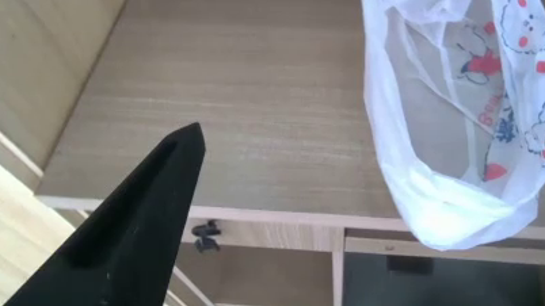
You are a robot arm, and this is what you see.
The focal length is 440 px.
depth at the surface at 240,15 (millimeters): 581
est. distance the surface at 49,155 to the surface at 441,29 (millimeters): 463
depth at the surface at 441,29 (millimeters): 524
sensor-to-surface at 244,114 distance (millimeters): 493
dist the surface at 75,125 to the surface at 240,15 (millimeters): 235
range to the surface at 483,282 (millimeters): 1002
